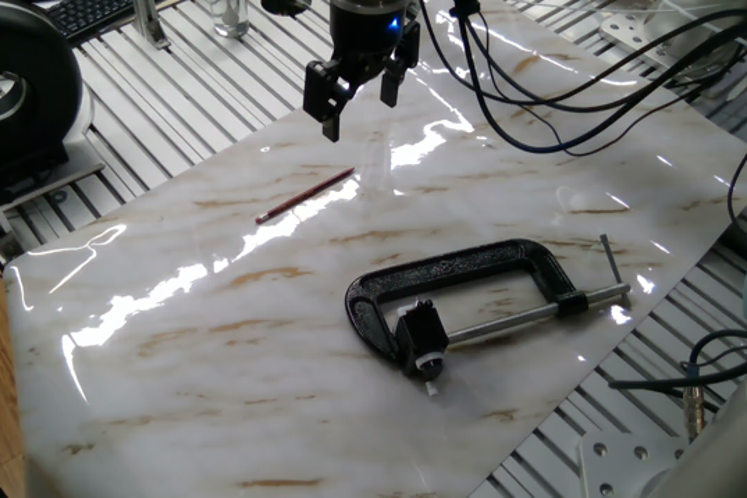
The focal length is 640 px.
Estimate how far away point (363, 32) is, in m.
0.616
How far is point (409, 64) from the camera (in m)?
0.726
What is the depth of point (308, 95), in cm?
66.9
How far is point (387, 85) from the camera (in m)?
0.746
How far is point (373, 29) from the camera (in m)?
0.613
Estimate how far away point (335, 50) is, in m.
0.649
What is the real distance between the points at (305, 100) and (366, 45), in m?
0.090
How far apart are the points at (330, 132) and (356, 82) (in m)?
0.067
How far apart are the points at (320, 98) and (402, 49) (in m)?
0.140
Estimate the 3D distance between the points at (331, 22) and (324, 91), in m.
0.066
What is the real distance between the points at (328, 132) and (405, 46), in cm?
12.8
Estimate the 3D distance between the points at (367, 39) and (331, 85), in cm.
7.5
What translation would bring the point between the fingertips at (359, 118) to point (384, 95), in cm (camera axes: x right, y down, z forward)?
3.0, -3.1, 1.4
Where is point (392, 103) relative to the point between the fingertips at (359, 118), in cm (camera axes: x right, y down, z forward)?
4.0, -2.0, 1.0
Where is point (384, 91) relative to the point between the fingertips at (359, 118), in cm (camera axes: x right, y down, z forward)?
3.0, -3.5, 1.0
